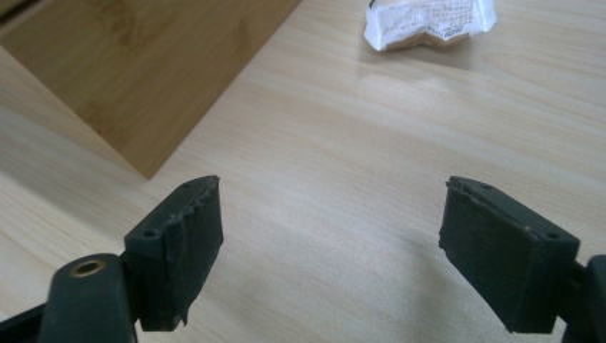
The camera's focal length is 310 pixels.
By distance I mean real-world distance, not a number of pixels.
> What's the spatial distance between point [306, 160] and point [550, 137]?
I'd say 0.108 m.
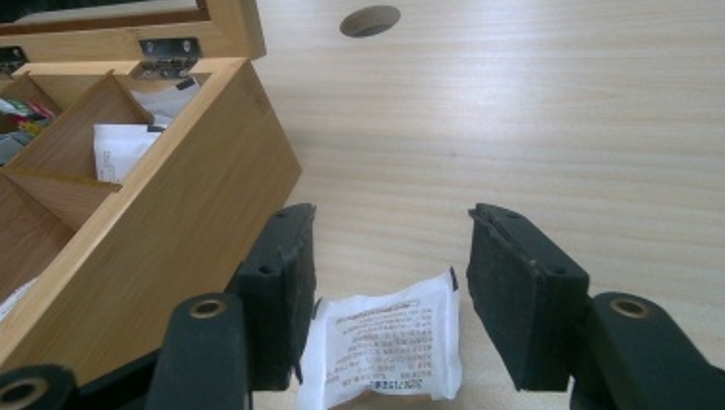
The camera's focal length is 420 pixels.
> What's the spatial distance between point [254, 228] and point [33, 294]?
I'd say 0.095 m.
